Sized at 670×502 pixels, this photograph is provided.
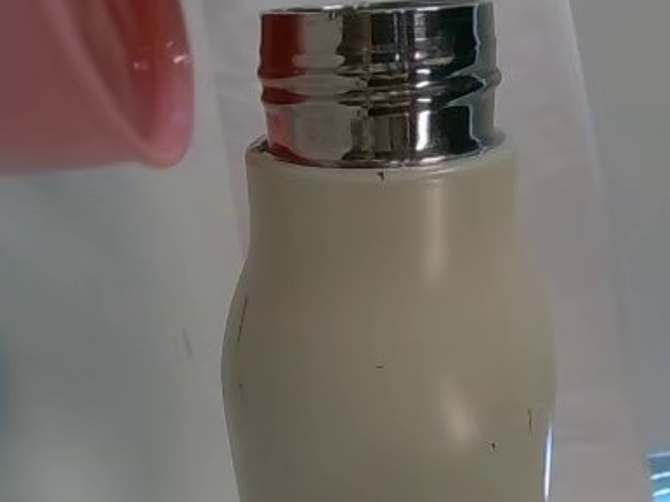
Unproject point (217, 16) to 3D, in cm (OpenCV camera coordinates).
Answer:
(-10.0, -20.1, 61.4)

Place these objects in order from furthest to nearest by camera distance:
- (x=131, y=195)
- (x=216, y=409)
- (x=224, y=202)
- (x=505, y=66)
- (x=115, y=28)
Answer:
(x=505, y=66)
(x=224, y=202)
(x=216, y=409)
(x=131, y=195)
(x=115, y=28)

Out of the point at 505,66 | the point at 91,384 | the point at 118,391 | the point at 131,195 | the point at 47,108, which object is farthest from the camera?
the point at 505,66

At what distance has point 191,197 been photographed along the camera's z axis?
1.460 ft

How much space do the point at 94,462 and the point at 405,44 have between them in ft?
0.662

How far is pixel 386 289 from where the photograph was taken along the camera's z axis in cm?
11.2

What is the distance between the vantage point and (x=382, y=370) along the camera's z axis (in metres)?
0.114

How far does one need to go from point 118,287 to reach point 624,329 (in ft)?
1.402

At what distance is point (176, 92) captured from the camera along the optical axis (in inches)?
5.88

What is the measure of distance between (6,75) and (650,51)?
712 mm

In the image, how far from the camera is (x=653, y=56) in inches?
27.13

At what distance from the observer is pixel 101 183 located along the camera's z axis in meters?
0.304

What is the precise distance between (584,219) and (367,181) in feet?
1.652

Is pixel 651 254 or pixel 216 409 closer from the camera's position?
pixel 216 409

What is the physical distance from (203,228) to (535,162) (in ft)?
0.940

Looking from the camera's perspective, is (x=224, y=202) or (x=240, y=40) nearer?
(x=224, y=202)

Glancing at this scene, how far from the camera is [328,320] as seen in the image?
11.5cm

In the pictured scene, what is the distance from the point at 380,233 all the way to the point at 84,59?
51mm

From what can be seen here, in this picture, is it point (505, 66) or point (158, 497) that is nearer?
point (158, 497)

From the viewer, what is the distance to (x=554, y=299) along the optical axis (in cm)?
56.5

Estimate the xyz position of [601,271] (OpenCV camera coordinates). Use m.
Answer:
(0.223, 0.017, 0.563)

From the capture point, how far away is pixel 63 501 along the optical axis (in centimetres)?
22.0

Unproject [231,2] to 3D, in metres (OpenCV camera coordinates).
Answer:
(-0.088, -0.213, 0.613)
